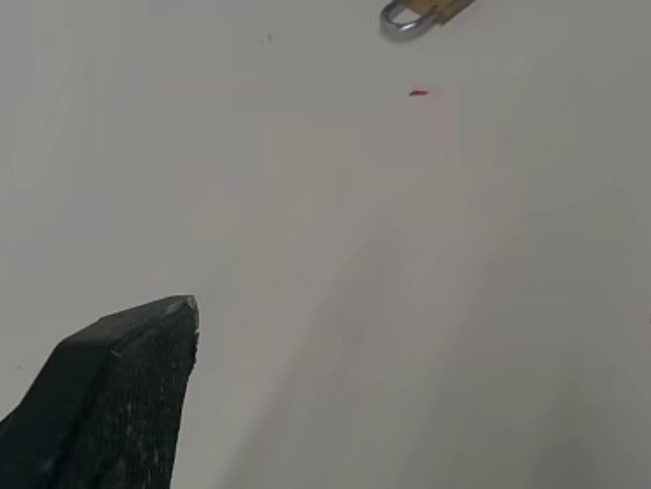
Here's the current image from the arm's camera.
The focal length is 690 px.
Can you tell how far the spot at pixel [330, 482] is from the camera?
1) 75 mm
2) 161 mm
2
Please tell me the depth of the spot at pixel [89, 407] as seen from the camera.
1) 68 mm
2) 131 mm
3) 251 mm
1
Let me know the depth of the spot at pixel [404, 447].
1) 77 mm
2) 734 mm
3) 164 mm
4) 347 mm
3
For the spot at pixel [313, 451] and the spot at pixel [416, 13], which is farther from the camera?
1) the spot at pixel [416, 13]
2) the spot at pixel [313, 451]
1
